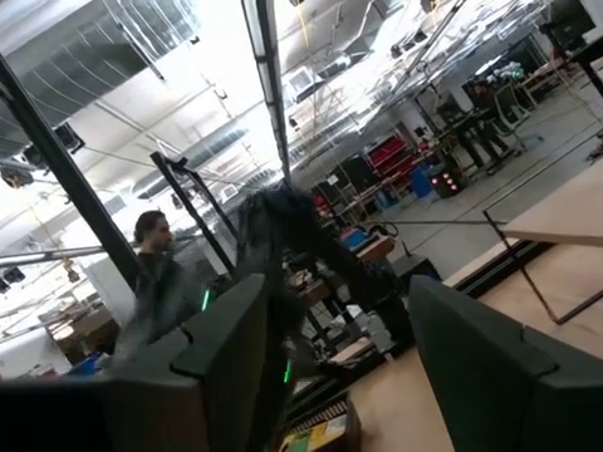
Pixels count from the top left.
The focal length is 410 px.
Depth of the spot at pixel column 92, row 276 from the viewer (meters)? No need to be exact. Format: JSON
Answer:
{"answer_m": 4.9}
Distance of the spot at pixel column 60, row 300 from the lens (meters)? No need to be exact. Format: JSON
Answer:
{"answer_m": 4.8}
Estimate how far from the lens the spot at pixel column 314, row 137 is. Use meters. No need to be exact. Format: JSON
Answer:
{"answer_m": 5.5}
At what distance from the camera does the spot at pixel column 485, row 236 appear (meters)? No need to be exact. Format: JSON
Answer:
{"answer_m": 3.9}
